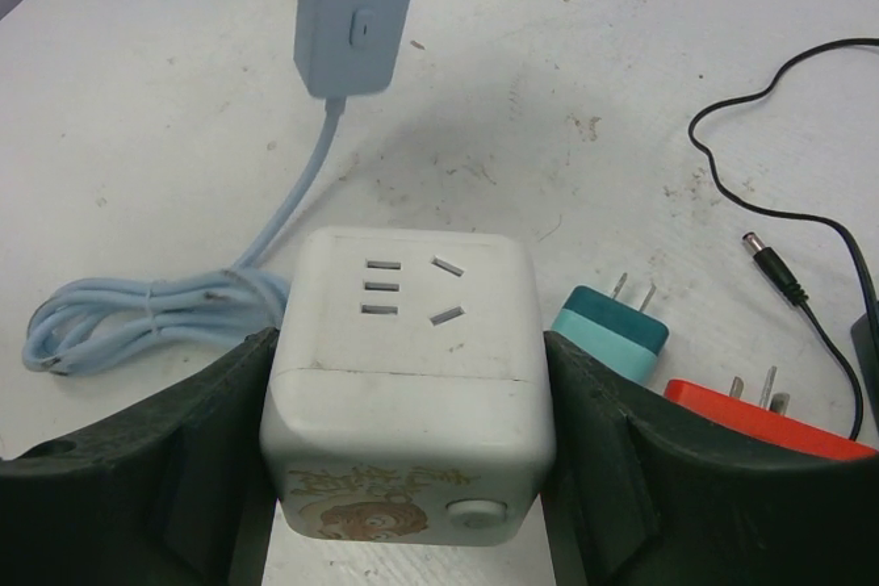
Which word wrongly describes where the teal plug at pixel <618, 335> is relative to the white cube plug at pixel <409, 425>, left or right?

Left

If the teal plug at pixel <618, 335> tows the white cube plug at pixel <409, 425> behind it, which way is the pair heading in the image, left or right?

Right

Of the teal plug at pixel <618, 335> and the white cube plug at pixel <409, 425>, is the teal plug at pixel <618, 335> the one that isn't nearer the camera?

Yes

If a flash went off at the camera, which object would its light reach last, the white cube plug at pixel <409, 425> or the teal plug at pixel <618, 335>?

The teal plug

